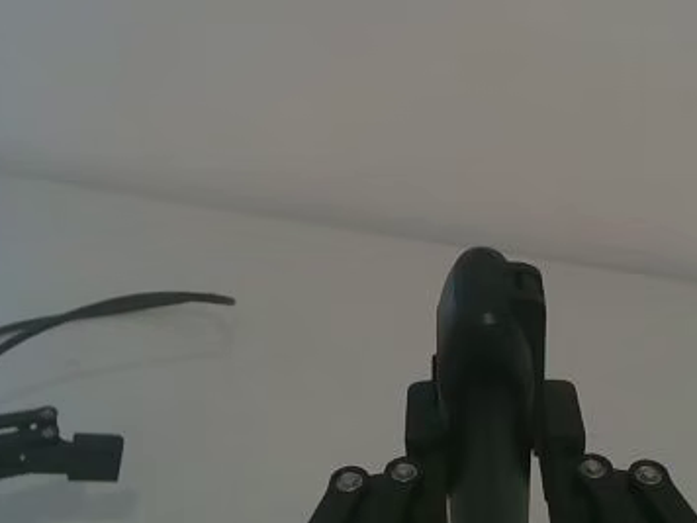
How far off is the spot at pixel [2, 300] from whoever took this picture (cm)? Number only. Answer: 53.2
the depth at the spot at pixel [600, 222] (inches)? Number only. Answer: 20.8
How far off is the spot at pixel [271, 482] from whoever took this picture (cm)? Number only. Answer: 36.5
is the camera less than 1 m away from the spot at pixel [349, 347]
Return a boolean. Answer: True
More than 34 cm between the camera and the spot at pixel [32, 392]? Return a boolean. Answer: True
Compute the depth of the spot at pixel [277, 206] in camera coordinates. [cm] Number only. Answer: 63.9
